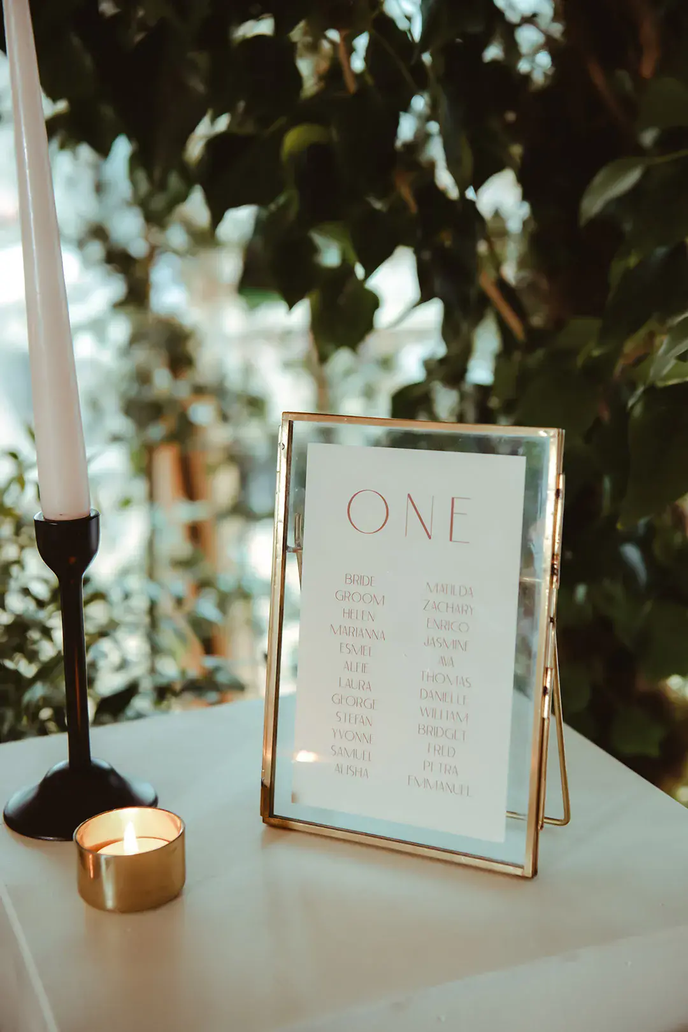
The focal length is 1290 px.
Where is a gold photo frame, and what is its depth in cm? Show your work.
Pixel: (525, 660)
Edges: (414, 421), (443, 859)
Apparent size = √((443 - 414)² + (859 - 421)²) = 439 px
Real size ≈ 20.2 cm
Depth = focal length · real size / apparent size = 1290 · 20.2 / 439 = 59.4 cm
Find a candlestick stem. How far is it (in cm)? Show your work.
Pixel: (69, 574)
Edges: (67, 520), (79, 766)
Apparent size = √((79 - 67)² + (766 - 520)²) = 246 px
Real size ≈ 11.8 cm
Depth = focal length · real size / apparent size = 1290 · 11.8 / 246 = 61.9 cm
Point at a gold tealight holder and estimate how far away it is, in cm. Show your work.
Pixel: (131, 859)
Edges: (78, 880), (183, 837)
Apparent size = √((183 - 78)² + (880 - 837)²) = 113 px
Real size ≈ 4.9 cm
Depth = focal length · real size / apparent size = 1290 · 4.9 / 113 = 55.9 cm
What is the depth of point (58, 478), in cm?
60.0
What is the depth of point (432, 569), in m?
0.595
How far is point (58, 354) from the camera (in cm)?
58.8
